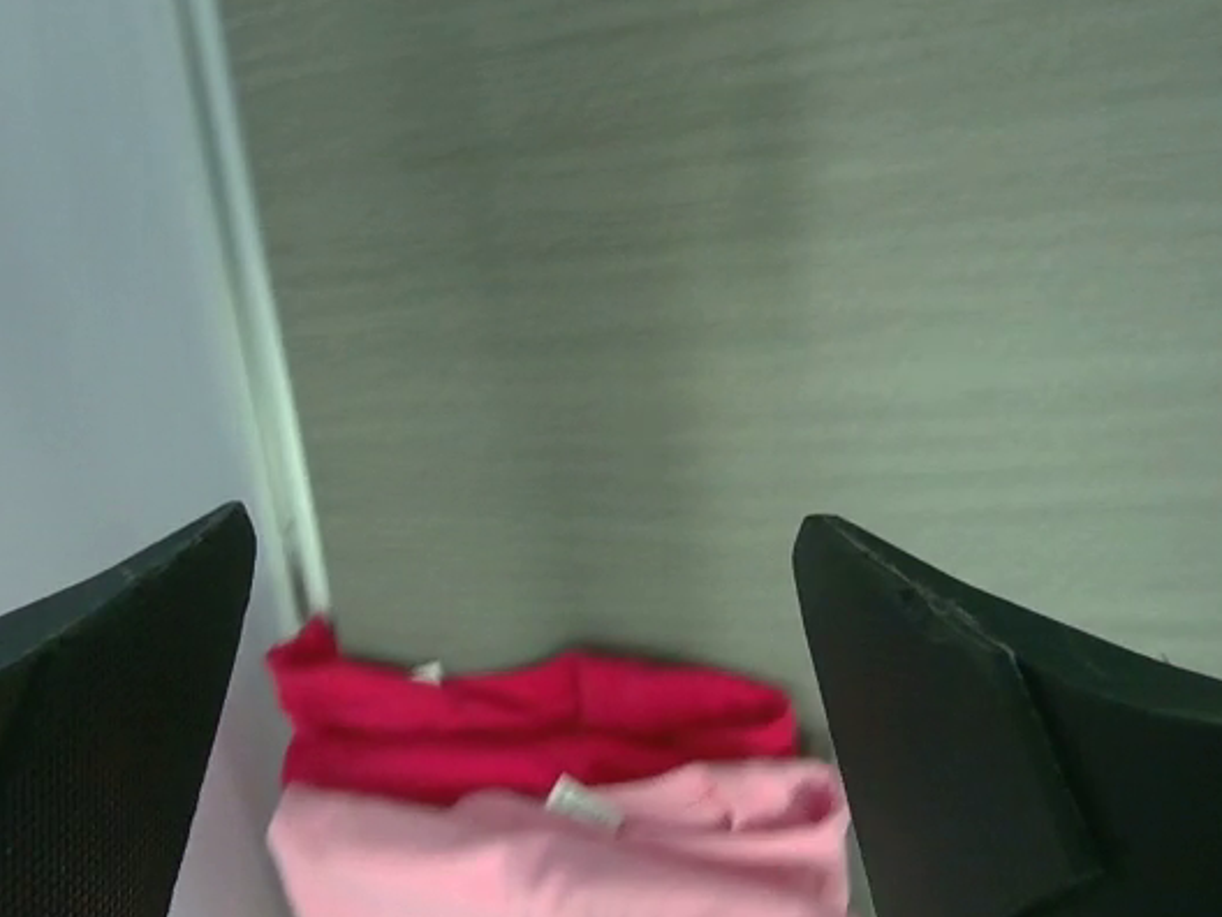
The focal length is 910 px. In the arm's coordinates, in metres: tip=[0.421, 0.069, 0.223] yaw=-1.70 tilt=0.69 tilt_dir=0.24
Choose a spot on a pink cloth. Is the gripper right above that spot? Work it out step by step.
Pink cloth: pixel (718, 874)
Spot straight below the gripper: (692, 342)
Gap right in the image ~ 0.024 m
Gap up in the image ~ -0.197 m
Image right, in the arm's axes = (cos(yaw), sin(yaw)) = (cos(-1.70), sin(-1.70)) = (-0.129, -0.992)
Image up, in the arm's axes = (-sin(yaw), cos(yaw)) = (0.992, -0.129)
Move = gap right * image right + gap up * image up = 0.024 * (-0.129, -0.992) + (-0.197) * (0.992, -0.129) = (-0.199, 0.002) m
New position = tip + move = (0.421, 0.069) + (-0.199, 0.002) = (0.222, 0.071) m
Length of the move = sqrt((-0.199)**2 + 0.002**2) = 0.199 m
Lined up (within 0.02 m)? 0.199 >= 0.02, so no
